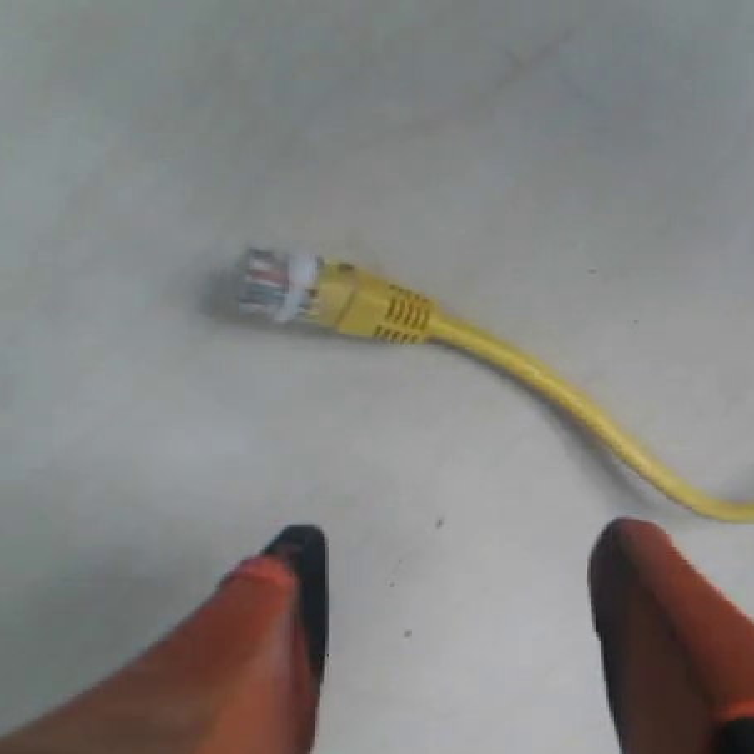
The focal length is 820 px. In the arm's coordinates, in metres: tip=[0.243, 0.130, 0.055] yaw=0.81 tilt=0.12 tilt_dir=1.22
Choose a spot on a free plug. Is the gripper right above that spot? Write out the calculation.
Free plug: at (281, 289)
Spot straight below the gripper: (436, 421)
Gap right in the picture ≈ -0.030 m
Gap up in the picture ≈ 0.035 m
Picture right, in the arm's axes = (cos(yaw), sin(yaw)) = (cos(0.81), sin(0.81)) = (0.689, 0.724)
Picture up, in the arm's axes = (-sin(yaw), cos(yaw)) = (-0.724, 0.689)
Move = gap right · picture right + gap up · picture up = -0.030 · (0.689, 0.724) + 0.035 · (-0.724, 0.689) = (-0.046, 0.002) m
New position = tip + move = (0.243, 0.130) + (-0.046, 0.002) = (0.197, 0.132) m
Distance to move = √((-0.046)² + 0.002²) = 0.046 m
Lined up (within 0.02 m)? 0.046 ≥ 0.02, so no
